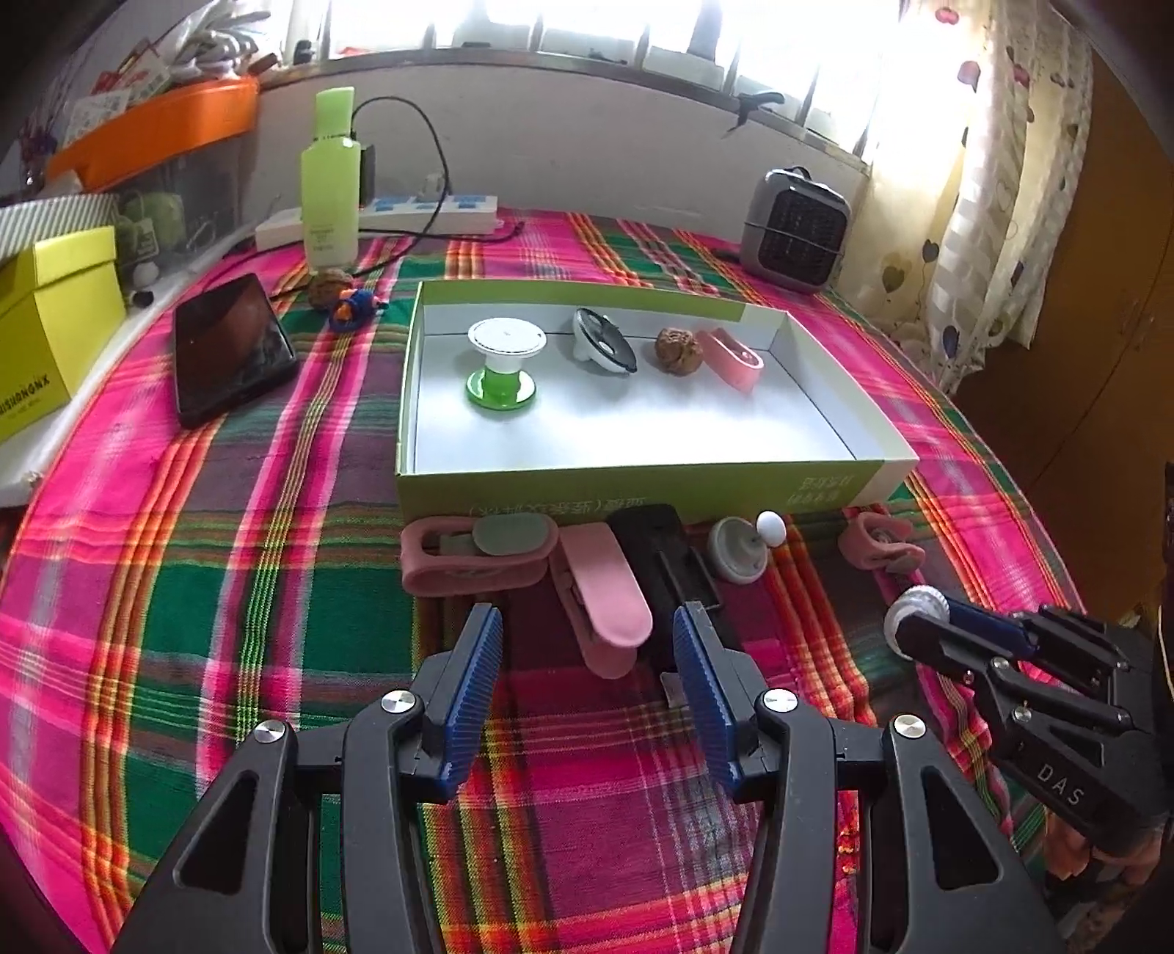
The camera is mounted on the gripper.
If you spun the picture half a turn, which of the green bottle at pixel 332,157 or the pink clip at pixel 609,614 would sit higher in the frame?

the pink clip

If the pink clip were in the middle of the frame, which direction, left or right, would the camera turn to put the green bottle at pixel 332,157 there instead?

left

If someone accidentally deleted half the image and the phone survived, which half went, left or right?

right

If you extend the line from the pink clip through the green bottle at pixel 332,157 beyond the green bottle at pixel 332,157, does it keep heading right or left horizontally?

left

